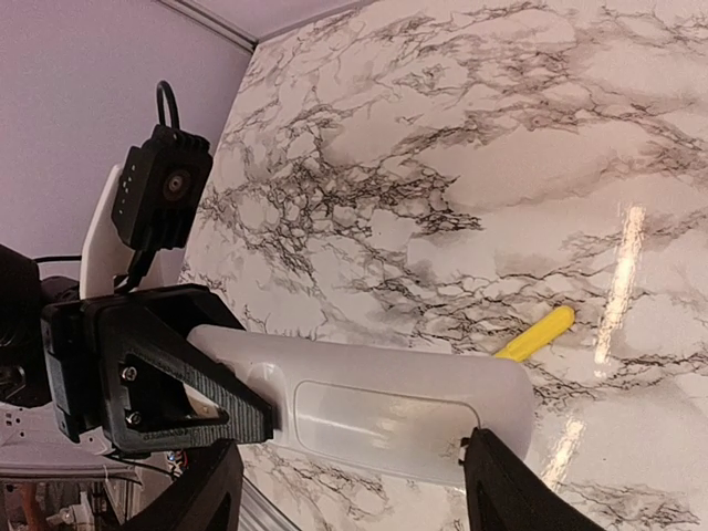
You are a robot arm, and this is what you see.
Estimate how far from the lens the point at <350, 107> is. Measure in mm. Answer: around 458 mm
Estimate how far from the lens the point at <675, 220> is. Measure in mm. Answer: around 208 mm
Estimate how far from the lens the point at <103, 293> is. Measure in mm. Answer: around 158 mm
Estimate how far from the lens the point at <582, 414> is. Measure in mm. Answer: around 230 mm
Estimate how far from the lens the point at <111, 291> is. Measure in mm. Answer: around 161 mm
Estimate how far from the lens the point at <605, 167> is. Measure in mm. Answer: around 250 mm
